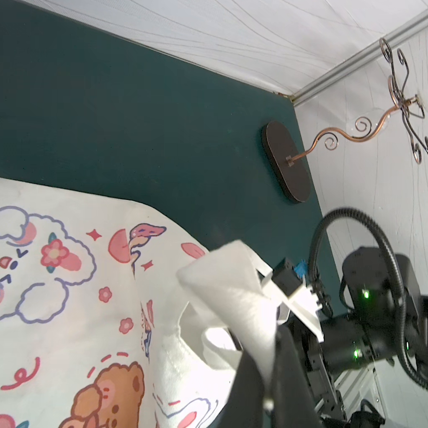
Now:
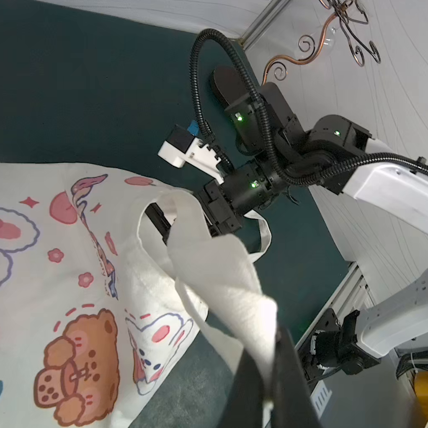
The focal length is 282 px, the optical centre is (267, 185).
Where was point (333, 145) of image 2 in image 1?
moved
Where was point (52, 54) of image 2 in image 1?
[138, 93]
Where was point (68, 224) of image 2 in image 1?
[122, 262]
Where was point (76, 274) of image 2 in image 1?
[119, 319]
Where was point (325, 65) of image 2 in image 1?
[372, 142]
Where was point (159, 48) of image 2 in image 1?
[225, 98]
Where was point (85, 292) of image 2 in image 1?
[123, 339]
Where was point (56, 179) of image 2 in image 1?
[120, 215]
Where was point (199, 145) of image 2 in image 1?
moved
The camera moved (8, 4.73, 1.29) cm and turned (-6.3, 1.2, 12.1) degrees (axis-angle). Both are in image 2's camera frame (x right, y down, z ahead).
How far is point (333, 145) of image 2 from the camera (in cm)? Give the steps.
Match in image 1: it moved, so can't triangulate
Depth by eye ≈ 31.4 cm
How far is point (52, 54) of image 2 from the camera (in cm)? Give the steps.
Match in image 1: (138, 93)
Lens distortion: small, but non-square pixels can throw off triangulation
Depth by eye ≈ 44.9 cm
